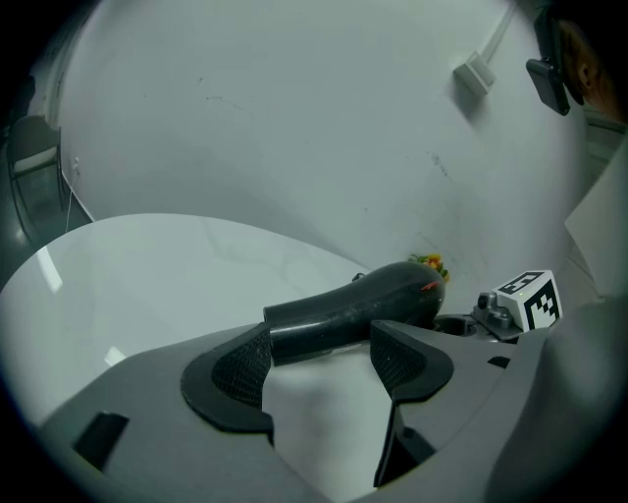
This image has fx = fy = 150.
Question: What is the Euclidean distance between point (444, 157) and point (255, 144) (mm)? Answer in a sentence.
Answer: Point (444, 157) and point (255, 144) sit about 400mm from each other.

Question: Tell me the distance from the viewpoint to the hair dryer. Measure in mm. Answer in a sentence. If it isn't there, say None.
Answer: From the lens, the hair dryer is about 103mm away.

